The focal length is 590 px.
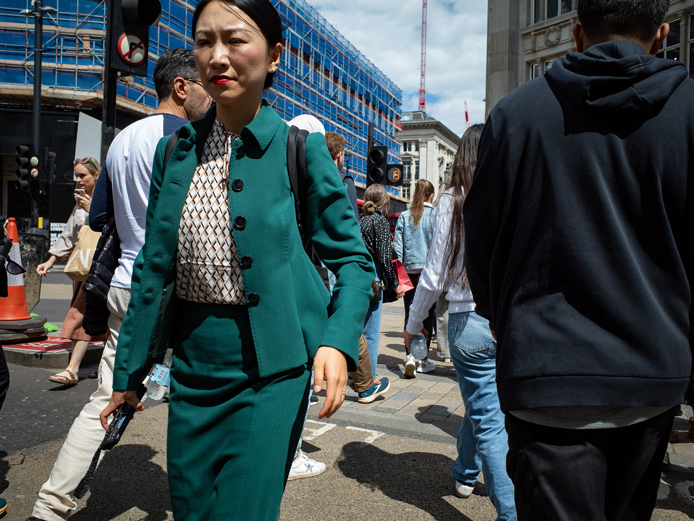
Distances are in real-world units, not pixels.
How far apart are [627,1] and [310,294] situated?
44.5 inches

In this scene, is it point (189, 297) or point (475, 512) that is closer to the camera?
point (189, 297)

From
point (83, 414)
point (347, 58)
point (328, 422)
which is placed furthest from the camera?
point (347, 58)

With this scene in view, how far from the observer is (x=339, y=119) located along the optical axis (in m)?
48.3

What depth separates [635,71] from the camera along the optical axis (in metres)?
1.44

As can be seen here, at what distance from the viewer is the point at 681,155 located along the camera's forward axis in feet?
4.68

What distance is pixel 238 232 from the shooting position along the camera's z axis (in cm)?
154

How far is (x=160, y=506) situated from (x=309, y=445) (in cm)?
116

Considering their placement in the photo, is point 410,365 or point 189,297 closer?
point 189,297

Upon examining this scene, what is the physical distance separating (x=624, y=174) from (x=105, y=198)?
2102mm

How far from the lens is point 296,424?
5.24 feet

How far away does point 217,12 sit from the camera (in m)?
1.60

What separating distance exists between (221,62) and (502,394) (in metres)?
1.16

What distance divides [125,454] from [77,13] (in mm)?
25879

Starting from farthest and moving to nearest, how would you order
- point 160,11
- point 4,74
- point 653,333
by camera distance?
point 4,74 > point 160,11 > point 653,333

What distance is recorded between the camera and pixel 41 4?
16011 millimetres

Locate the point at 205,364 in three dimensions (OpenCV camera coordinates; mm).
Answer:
(-379, 279, 1565)

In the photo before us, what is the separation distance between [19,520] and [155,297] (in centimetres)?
183

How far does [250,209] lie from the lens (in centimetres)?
156

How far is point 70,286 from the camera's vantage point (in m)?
14.3

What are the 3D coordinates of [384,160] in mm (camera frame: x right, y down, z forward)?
(773, -2056, 12148)

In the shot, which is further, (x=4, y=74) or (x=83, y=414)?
(x=4, y=74)

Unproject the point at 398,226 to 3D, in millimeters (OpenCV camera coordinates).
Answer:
(588, -390, 6747)
